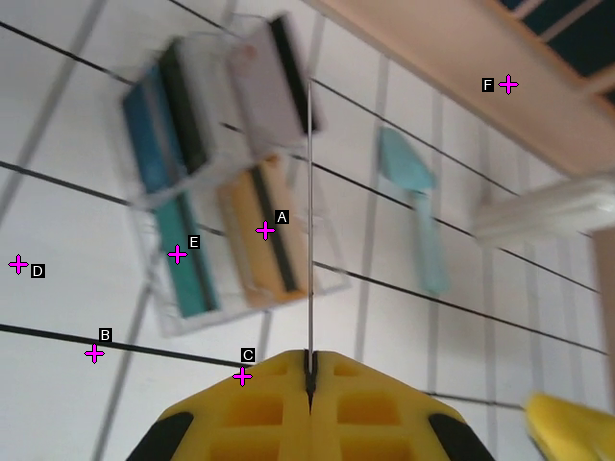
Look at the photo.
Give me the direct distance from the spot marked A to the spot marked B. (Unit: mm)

It comes to 140 mm.

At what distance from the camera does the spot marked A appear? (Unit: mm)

Around 249 mm.

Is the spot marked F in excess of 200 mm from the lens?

yes

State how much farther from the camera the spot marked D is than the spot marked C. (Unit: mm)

Around 163 mm deeper.

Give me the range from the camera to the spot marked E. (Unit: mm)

Maybe 268 mm.

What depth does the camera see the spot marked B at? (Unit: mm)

Its depth is about 250 mm.

